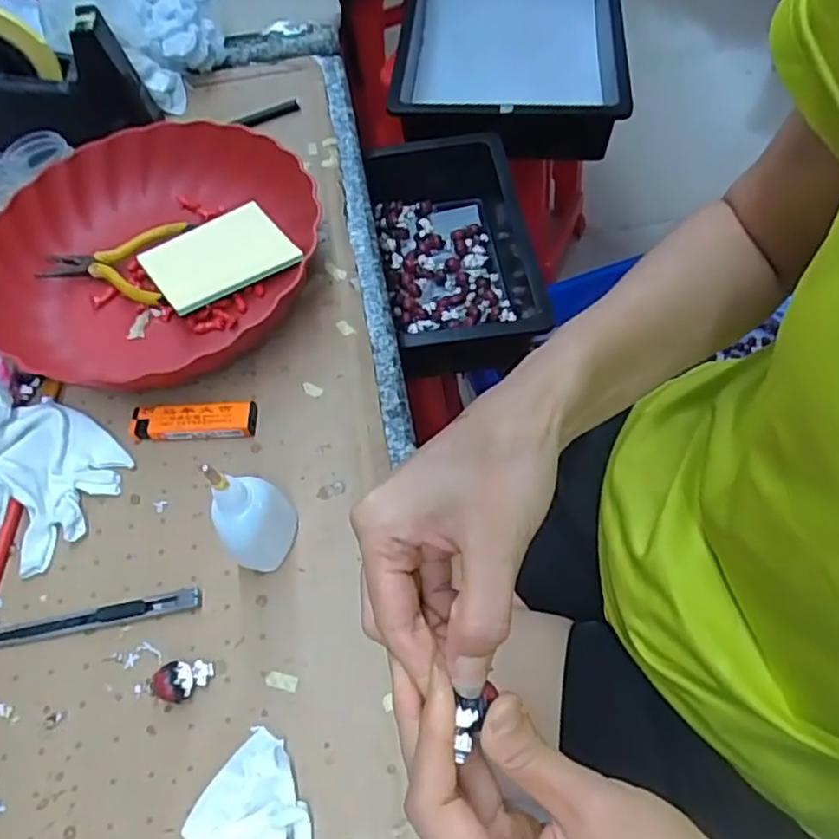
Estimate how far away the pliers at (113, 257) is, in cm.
51.0
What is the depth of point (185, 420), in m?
0.427
